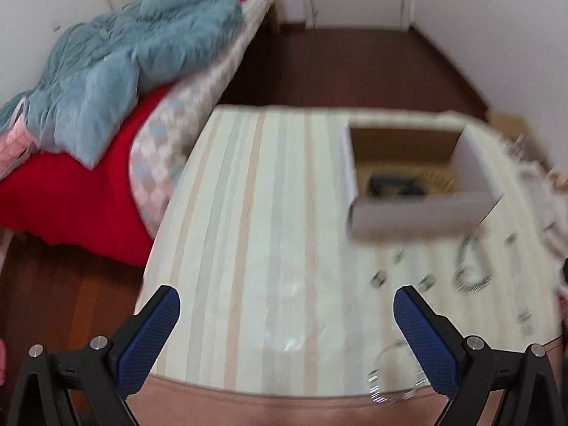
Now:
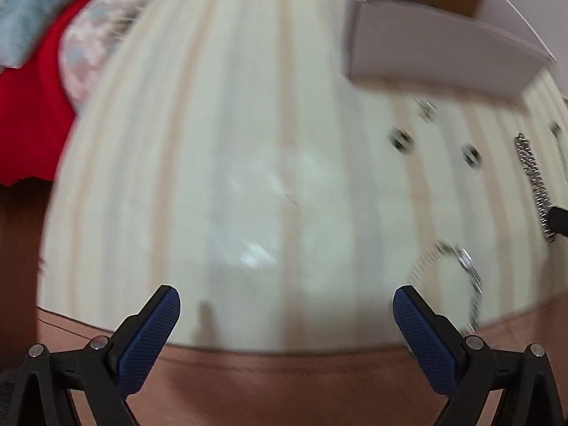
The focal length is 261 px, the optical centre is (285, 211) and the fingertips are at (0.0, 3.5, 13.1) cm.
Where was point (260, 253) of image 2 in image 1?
[291, 343]
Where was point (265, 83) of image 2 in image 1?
[297, 240]
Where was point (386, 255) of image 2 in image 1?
[363, 346]
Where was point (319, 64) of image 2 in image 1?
[331, 227]
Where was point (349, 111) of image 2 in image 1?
[348, 262]
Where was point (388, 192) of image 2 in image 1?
[367, 311]
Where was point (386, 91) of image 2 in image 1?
[373, 245]
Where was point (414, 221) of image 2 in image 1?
[381, 328]
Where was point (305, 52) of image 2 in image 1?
[322, 216]
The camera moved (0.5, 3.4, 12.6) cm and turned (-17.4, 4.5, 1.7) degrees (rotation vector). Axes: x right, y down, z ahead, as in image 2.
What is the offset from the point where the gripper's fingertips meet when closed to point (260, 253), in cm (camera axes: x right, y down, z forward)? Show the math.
Match in image 1: (291, 343)
Lens distortion: too large to triangulate
Depth by eye ≈ 14.3 cm
Right of the camera = (x - centre x) · depth / focal length = (260 - 285) · 14.3 / 261 = -1.4 cm
Down from the camera = (y - centre y) · depth / focal length = (253 - 211) · 14.3 / 261 = 2.3 cm
From the fingertips = (right, down, depth) - fingertips = (-1.4, 2.3, 14.3) - (0.0, 3.5, 13.1) = (-1.4, -1.2, 1.2) cm
Would the fingertips close on that exact spot? no
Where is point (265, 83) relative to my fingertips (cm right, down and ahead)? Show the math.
Match in image 1: (297, 240)
Lens distortion: too large to triangulate
Depth by eye ≈ 17.6 cm
Right of the camera ≈ -1.5 cm
Down from the camera ≈ -9.5 cm
From the fingertips = (right, down, depth) - fingertips = (-1.5, -9.5, 17.6) - (0.0, 3.5, 13.1) = (-1.5, -13.0, 4.5) cm
Would the fingertips close on that exact spot? no
